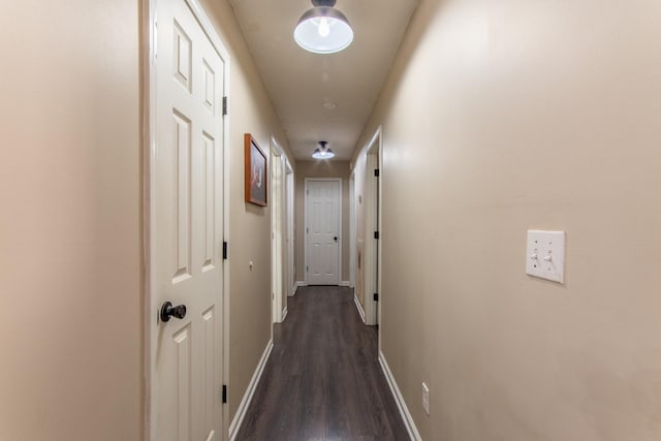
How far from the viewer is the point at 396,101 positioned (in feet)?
7.39

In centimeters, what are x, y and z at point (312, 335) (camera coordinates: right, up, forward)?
(-20, -127, 338)

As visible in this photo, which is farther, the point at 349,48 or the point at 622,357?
the point at 349,48

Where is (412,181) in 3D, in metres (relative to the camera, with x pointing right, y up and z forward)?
(0.50, 0.24, 1.85)

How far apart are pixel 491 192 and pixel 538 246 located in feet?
0.90

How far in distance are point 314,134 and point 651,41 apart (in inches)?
153

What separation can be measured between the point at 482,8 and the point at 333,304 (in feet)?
13.6

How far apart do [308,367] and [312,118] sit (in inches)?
103

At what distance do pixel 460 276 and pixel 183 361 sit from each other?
1.13m

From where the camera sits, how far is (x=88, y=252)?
697mm

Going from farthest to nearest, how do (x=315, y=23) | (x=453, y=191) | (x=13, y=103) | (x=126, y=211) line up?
(x=315, y=23)
(x=453, y=191)
(x=126, y=211)
(x=13, y=103)

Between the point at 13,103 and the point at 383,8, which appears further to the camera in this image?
the point at 383,8

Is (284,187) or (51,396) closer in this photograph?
(51,396)

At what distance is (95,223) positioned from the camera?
2.35 feet

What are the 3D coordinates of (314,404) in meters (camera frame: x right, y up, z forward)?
(-0.11, -1.27, 2.10)

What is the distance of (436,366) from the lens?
1.45 meters

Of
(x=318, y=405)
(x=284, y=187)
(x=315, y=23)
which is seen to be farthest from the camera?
(x=284, y=187)

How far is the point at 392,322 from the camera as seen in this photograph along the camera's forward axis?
233 centimetres

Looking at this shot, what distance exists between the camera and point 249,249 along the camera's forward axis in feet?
7.16

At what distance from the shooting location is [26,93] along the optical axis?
55 cm

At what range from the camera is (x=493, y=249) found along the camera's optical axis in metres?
0.98

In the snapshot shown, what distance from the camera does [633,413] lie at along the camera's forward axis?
538 mm

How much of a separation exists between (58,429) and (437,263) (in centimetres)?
136
